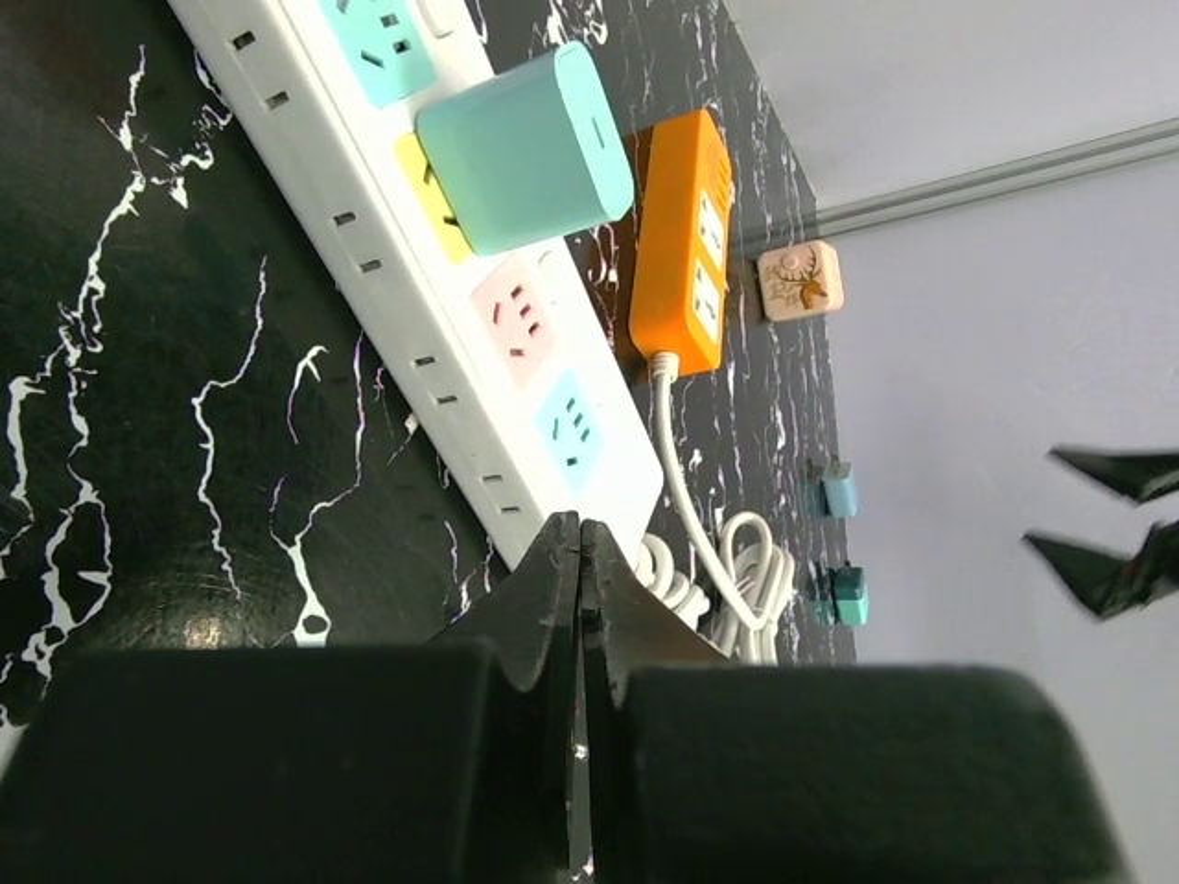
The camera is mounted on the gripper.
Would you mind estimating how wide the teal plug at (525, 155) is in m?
Roughly 0.05 m
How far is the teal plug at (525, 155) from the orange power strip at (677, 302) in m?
Roughly 0.18 m
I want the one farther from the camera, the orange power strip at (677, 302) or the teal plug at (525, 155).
The orange power strip
